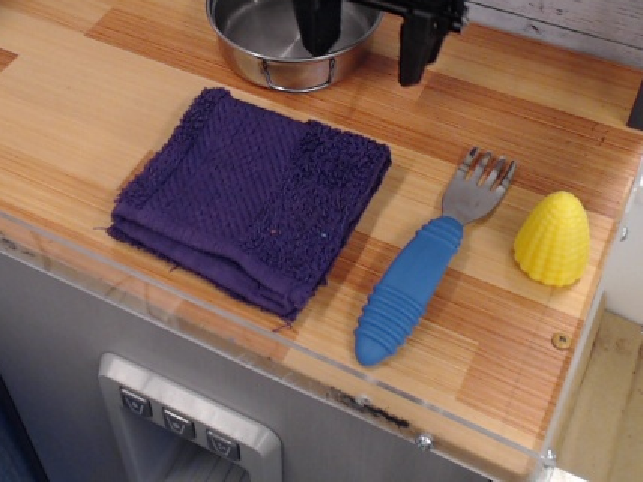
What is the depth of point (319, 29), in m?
0.490
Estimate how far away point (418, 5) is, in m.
0.443
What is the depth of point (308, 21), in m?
0.483
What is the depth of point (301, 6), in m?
0.479
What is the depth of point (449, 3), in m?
0.441
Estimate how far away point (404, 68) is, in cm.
46.8
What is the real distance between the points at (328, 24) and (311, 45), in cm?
1.5
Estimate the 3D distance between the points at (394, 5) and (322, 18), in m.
0.047
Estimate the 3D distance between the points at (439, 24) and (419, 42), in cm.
1.3
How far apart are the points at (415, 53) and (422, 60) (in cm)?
0.6
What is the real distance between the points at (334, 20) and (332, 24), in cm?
0.3
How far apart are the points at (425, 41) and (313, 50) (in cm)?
7.2
